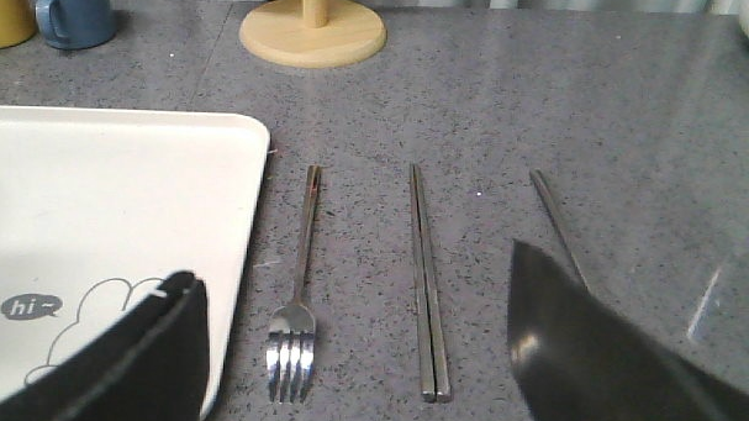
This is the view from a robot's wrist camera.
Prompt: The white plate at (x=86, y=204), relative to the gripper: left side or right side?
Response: left

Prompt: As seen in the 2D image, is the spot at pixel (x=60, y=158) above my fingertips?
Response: Yes.

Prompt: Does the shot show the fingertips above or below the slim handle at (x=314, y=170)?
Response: In the shot, the fingertips are below the slim handle at (x=314, y=170).

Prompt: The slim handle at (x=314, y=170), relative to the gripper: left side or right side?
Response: left

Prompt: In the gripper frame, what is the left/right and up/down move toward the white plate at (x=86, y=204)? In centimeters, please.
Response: You'd move 17.7 centimeters left and 10.6 centimeters down.

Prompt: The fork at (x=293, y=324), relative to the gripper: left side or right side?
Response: left

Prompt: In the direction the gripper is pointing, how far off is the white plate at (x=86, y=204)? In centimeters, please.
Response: About 26.2 centimeters, forward only.

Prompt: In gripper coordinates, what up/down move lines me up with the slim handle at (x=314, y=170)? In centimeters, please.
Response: It's 10.0 centimeters down in the gripper's frame.

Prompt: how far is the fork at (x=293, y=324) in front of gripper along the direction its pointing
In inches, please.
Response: Close to 6.4 inches.

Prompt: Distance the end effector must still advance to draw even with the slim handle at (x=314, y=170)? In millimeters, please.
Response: About 303 millimeters.

